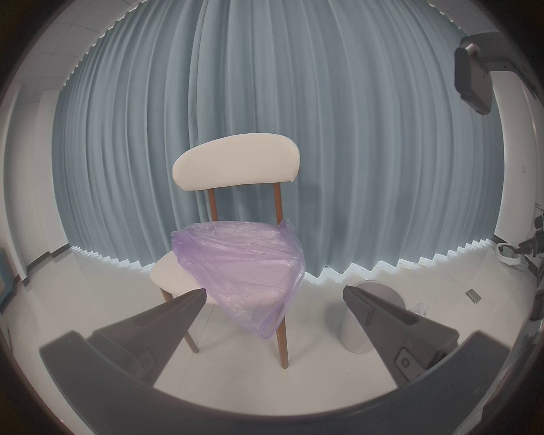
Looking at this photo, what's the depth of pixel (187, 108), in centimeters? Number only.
57.4
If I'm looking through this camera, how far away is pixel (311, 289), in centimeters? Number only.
79.8
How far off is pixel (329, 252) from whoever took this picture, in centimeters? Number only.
83.3
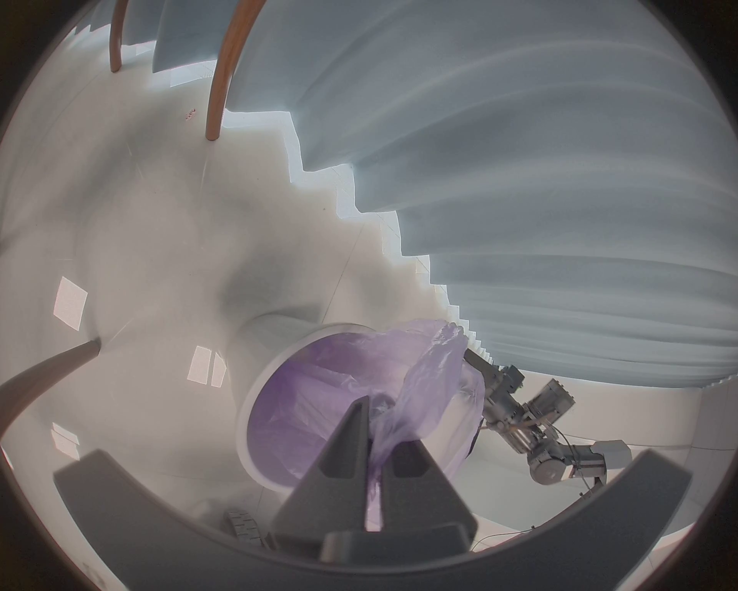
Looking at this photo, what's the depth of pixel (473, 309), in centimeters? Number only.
85.4
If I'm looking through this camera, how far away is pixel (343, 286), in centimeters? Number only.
52.4
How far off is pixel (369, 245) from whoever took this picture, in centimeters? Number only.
58.1
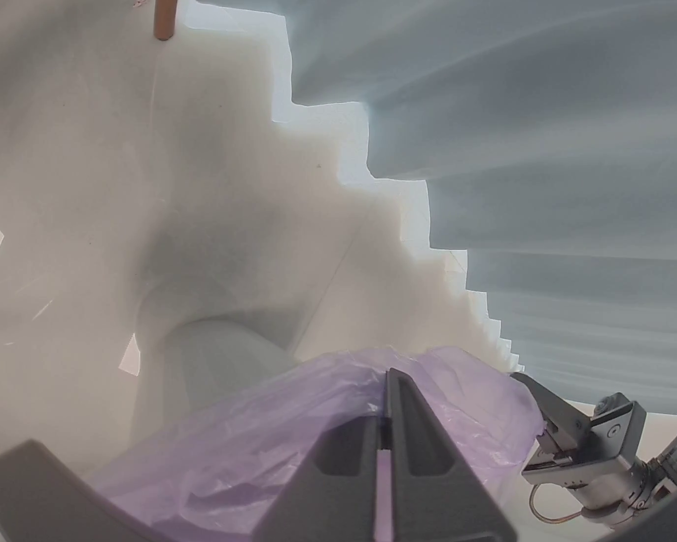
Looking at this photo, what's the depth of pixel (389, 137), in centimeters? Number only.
31.1
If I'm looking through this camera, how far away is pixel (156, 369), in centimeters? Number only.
26.2
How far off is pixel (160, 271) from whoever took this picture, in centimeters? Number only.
26.8
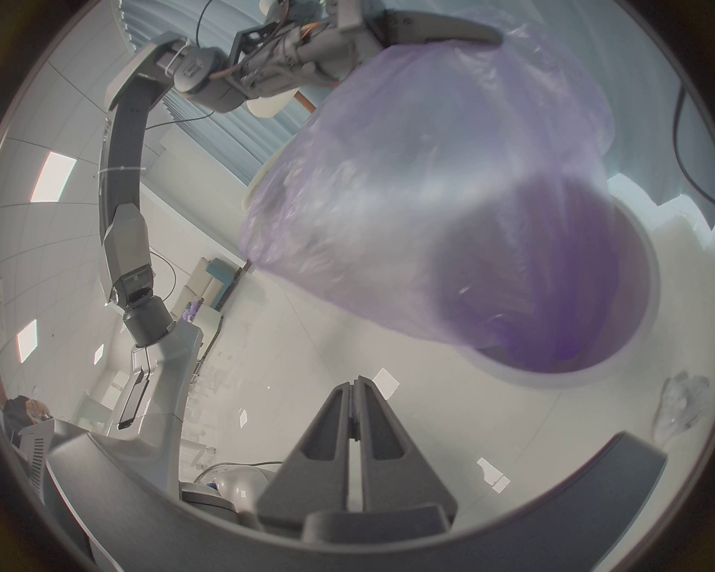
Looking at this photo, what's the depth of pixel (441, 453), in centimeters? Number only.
25.7
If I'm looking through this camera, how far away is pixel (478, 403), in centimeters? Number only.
27.8
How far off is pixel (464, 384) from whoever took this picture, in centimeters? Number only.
30.9
